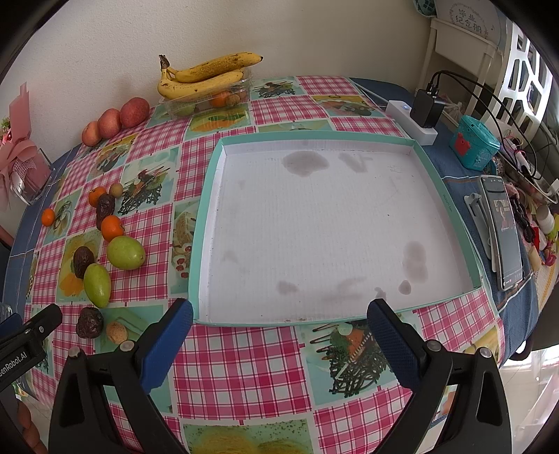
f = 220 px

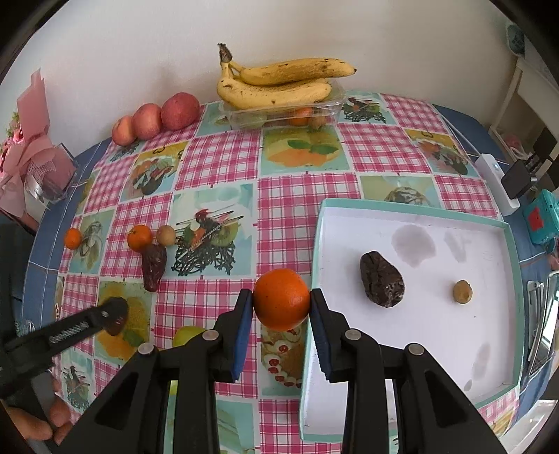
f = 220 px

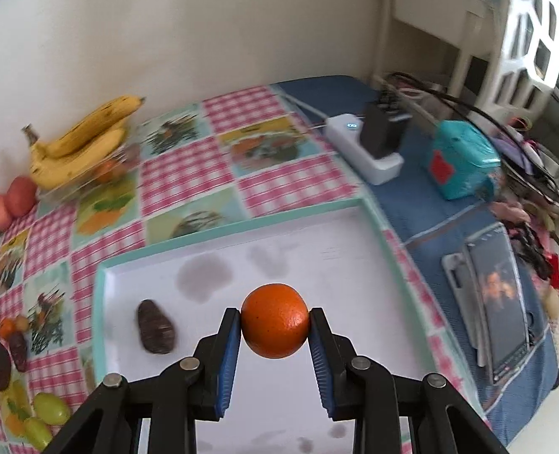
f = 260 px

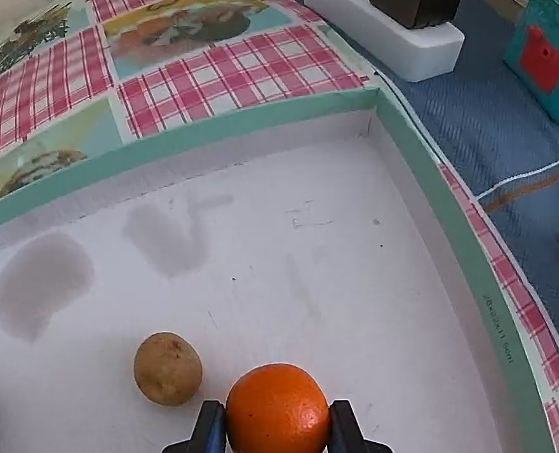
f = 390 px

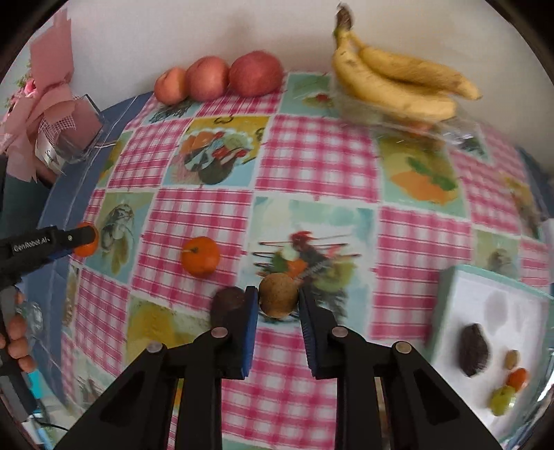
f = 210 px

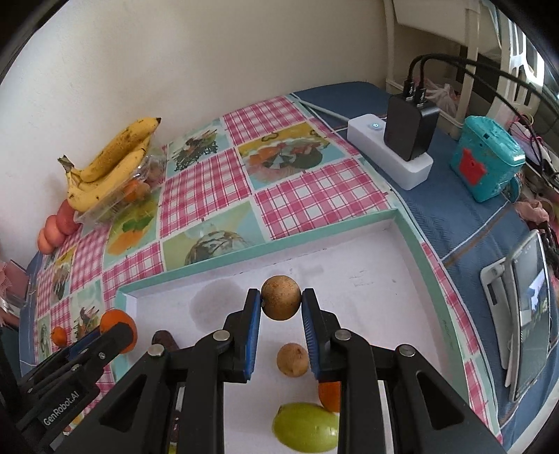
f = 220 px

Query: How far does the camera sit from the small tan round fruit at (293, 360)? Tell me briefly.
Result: Maybe 0.132 m.
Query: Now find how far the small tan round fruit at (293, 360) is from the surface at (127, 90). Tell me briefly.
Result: About 0.471 m.
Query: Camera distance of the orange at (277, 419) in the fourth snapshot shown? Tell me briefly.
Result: Around 0.096 m.
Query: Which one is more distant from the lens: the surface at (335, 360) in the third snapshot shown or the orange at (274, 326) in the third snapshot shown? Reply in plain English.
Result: Looks like the orange at (274, 326) in the third snapshot shown.
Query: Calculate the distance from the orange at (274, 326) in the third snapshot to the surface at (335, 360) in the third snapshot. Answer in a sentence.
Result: That's roughly 0.033 m.
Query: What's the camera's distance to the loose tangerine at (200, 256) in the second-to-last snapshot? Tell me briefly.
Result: Approximately 0.169 m.
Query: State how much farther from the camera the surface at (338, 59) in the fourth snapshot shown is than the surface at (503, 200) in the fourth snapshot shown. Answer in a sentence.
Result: The surface at (338, 59) in the fourth snapshot shown is farther by 0.038 m.
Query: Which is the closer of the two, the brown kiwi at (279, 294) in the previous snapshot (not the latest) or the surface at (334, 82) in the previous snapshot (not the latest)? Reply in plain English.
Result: The brown kiwi at (279, 294) in the previous snapshot (not the latest).
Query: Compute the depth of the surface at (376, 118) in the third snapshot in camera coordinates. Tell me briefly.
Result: 0.258 m from the camera.
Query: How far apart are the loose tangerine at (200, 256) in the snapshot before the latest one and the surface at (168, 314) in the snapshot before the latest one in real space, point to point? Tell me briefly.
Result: Close to 0.076 m.
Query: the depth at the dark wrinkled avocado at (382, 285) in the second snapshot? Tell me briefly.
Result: Somewhere near 0.167 m.
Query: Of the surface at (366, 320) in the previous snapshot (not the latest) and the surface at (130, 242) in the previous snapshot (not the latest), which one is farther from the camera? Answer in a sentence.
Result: The farther one is the surface at (130, 242) in the previous snapshot (not the latest).
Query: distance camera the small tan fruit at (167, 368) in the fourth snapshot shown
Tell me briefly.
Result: Somewhere near 0.119 m.
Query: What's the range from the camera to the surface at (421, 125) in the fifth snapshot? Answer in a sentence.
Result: Its depth is about 0.173 m.
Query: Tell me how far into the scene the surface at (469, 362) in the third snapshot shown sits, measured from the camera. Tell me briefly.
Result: Looks like 0.182 m.
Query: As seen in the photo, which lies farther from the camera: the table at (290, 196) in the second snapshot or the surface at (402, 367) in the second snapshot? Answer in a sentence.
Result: The table at (290, 196) in the second snapshot is more distant.
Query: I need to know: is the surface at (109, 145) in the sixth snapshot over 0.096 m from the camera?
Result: yes
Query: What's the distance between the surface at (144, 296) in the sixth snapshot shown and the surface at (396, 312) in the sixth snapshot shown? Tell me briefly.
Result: Approximately 0.253 m.
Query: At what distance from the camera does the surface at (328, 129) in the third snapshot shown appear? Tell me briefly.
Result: Somewhere near 0.344 m.
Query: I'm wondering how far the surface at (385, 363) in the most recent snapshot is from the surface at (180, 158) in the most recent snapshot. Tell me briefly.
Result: Roughly 0.380 m.
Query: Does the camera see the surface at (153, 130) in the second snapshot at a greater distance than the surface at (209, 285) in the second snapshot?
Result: yes
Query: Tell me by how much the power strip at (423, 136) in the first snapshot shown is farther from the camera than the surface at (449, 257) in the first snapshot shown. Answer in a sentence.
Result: That's about 0.085 m.
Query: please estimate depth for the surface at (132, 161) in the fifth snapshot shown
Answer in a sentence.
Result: It's roughly 0.254 m from the lens.
